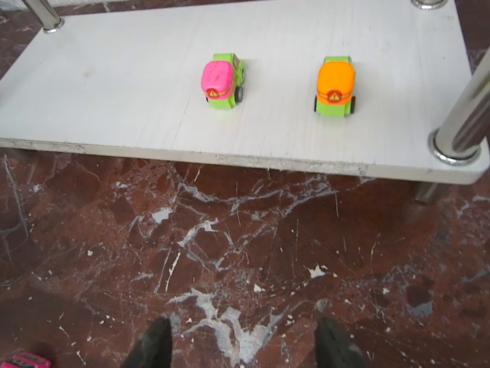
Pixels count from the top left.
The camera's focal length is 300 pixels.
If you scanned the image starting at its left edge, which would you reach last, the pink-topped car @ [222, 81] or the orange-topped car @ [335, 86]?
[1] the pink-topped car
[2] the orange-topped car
2
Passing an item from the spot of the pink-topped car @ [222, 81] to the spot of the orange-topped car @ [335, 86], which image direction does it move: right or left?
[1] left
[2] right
2
